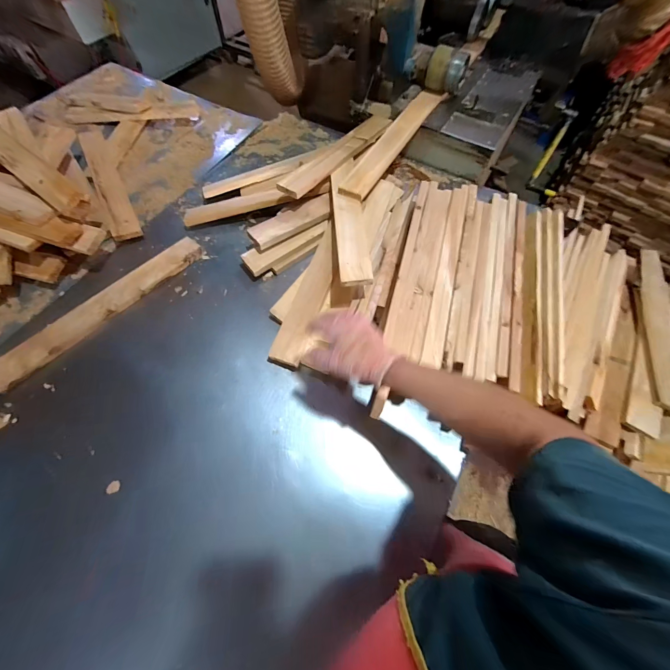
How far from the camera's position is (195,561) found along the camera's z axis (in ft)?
1.719

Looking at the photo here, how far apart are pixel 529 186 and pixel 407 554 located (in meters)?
1.587

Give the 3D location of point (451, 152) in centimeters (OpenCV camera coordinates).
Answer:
(38.1, -59.7, 97.1)

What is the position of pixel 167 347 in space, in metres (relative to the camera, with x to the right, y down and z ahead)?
(-0.388, 0.028, 0.685)

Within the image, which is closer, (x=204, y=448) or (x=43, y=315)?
(x=204, y=448)

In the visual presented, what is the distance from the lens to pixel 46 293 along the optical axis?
73.8cm

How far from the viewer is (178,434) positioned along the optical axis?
0.599 metres

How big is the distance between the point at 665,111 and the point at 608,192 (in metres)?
0.357

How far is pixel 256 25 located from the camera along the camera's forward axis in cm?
92.8

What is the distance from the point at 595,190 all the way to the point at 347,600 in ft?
6.585

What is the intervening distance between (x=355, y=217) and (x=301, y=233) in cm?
15.0

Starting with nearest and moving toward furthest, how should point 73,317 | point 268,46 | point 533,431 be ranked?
point 533,431
point 73,317
point 268,46

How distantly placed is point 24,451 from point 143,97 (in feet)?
4.047

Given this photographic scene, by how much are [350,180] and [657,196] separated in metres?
1.624

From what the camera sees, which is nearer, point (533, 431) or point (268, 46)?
point (533, 431)

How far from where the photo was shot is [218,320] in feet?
2.368

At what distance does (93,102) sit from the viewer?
41.42 inches

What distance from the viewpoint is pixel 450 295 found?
0.608 meters

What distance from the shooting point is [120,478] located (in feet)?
1.876

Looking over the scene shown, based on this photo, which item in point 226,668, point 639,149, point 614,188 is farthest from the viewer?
point 614,188

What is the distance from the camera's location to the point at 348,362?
1.455 feet

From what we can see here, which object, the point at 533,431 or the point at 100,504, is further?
the point at 100,504

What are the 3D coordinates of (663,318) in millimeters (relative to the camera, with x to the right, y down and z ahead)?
(942, -46, 850)
